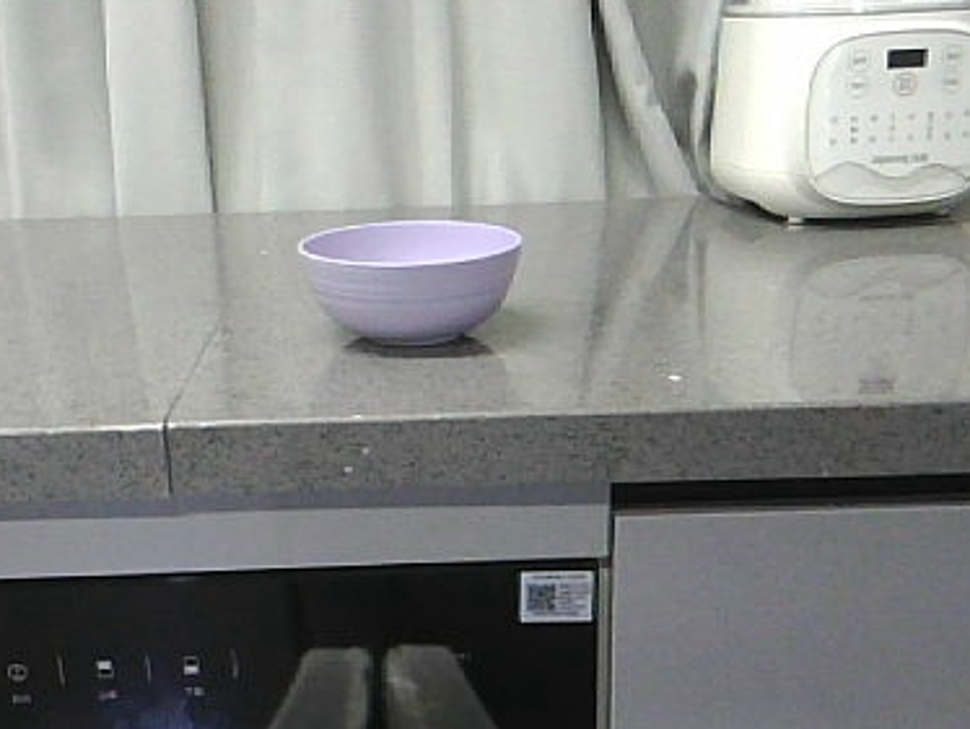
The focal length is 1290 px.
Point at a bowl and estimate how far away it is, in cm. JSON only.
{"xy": [408, 281], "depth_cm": 71.4}
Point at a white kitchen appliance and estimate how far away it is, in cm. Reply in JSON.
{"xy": [857, 73], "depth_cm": 100.3}
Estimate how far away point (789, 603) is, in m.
0.687
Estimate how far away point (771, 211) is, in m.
1.096
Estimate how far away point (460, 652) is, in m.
0.708
